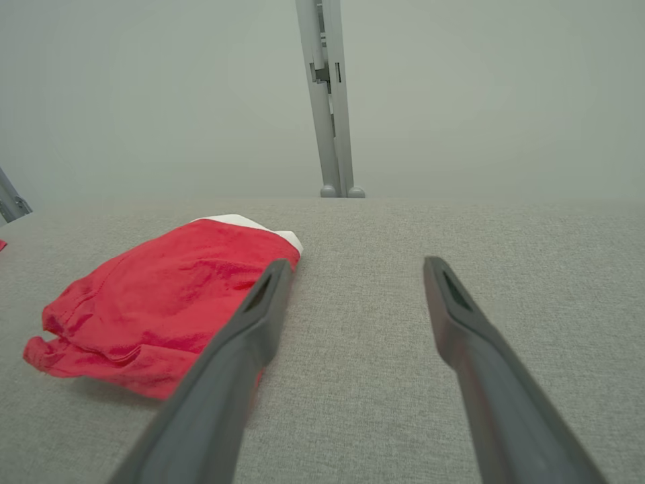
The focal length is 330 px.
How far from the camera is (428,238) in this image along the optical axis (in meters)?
0.36

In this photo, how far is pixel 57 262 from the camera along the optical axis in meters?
0.42

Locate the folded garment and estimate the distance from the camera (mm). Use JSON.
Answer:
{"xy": [183, 292], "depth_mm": 269}

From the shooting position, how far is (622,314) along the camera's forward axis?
242 millimetres

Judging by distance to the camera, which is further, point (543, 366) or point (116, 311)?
point (116, 311)

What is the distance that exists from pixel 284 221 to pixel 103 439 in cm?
27.3

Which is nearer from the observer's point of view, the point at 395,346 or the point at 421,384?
the point at 421,384

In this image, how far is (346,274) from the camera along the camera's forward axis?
32.1 centimetres

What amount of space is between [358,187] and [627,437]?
0.65 meters

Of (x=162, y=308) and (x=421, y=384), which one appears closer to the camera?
(x=421, y=384)

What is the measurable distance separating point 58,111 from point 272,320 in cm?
106.7

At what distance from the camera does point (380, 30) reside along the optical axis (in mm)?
579

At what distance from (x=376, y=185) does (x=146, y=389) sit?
2.077 feet

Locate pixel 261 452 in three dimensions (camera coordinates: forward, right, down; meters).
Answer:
(0.206, -0.037, 0.130)

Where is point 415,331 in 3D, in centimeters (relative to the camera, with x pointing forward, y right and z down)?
(25.6, 7.4, 7.1)

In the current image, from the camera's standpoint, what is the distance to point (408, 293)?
290mm

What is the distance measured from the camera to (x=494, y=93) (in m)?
0.58

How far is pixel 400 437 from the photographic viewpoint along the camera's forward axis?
0.652 ft
